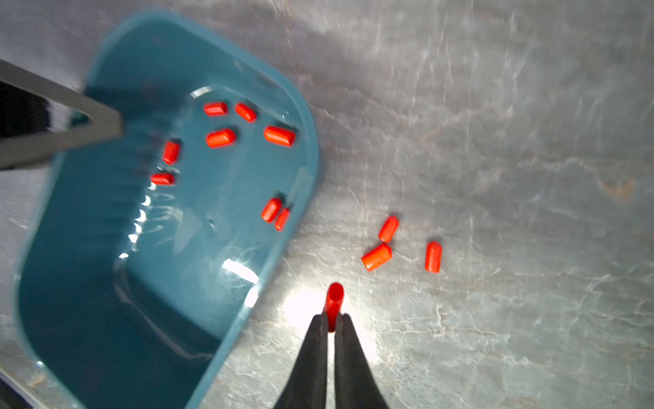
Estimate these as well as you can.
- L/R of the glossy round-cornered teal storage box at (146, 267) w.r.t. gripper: left
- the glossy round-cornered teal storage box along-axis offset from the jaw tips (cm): 10.3
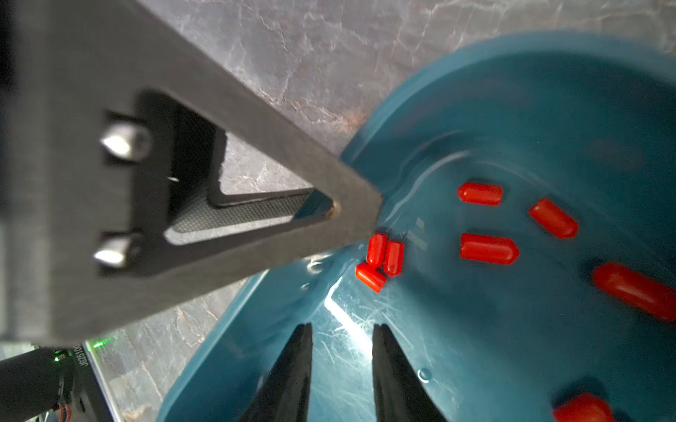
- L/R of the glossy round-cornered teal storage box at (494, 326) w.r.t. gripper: right
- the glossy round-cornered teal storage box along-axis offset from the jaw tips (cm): 1.6
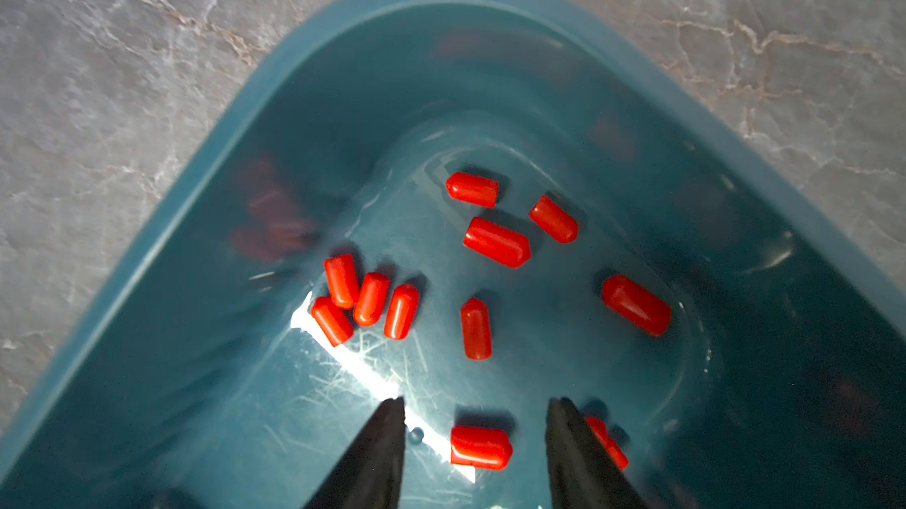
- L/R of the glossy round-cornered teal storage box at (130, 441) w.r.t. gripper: left
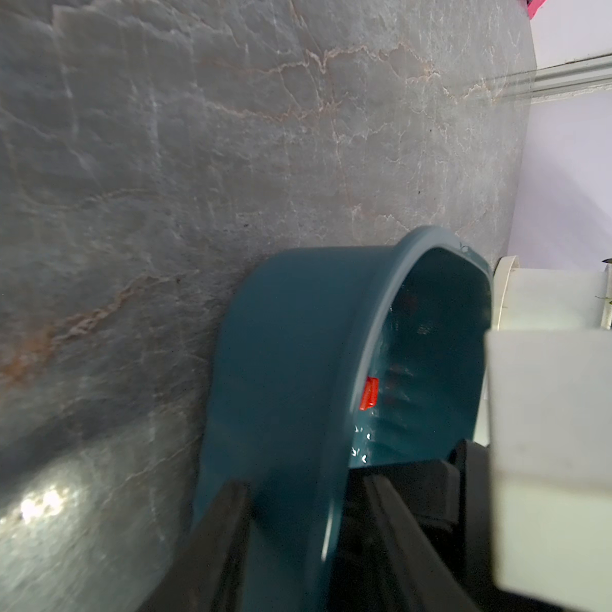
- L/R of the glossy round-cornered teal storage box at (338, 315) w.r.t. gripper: right
